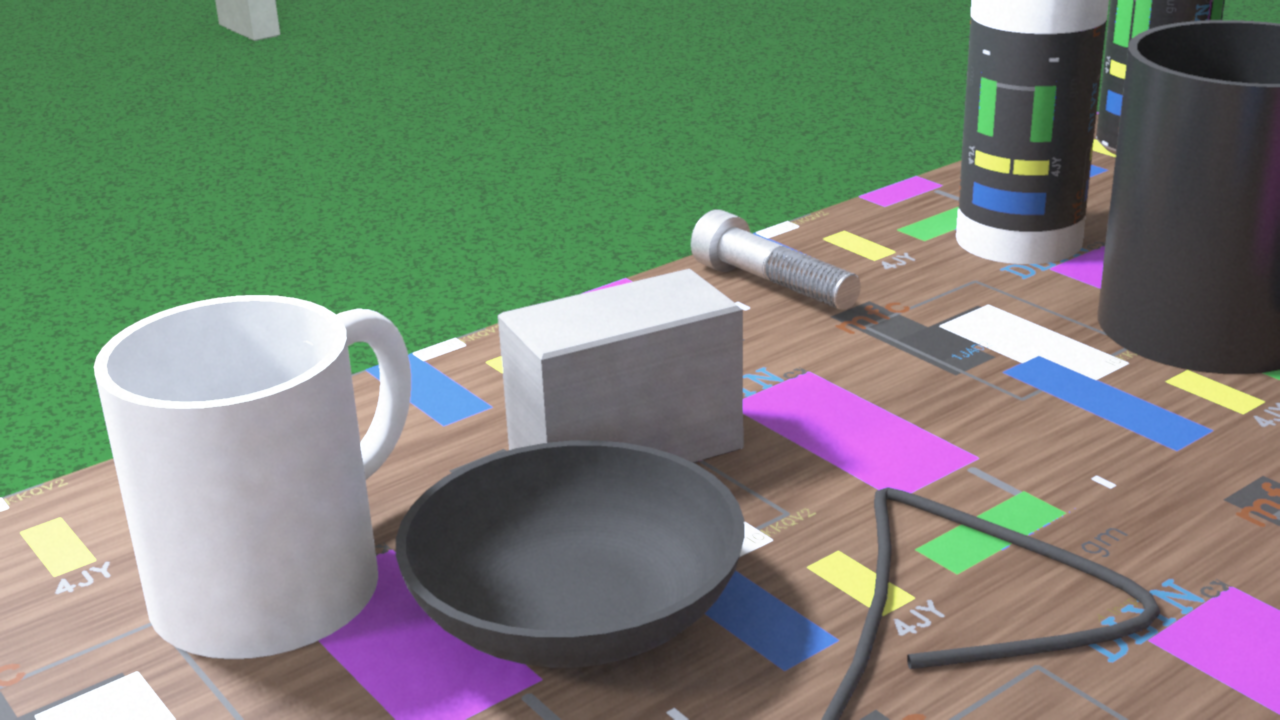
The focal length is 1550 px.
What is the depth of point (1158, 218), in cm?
56.4
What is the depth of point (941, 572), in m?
0.47
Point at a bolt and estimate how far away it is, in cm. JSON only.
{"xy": [770, 260], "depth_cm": 64.1}
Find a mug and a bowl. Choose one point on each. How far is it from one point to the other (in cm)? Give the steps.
Mug: at (250, 468), depth ≈ 41.7 cm
Bowl: at (571, 551), depth ≈ 48.0 cm
Difference across the image ≈ 8.9 cm
Depth difference = 48.0 − 41.7 = 6.3 cm
Distance = √(difference across the image² + depth difference²) = √(8.9² + 6.3²) = 10.9 cm
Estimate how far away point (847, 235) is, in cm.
70.3
